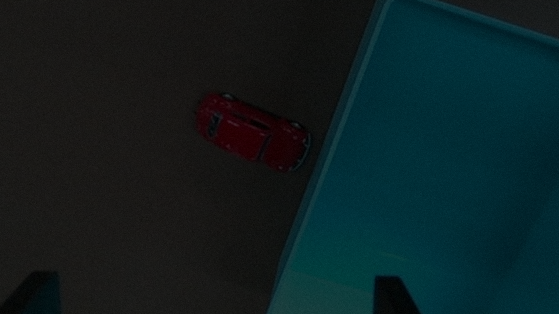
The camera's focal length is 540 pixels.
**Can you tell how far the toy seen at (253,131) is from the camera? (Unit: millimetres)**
I'd estimate 469 mm.

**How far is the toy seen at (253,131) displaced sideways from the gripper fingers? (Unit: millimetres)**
Maybe 11 mm to the right.

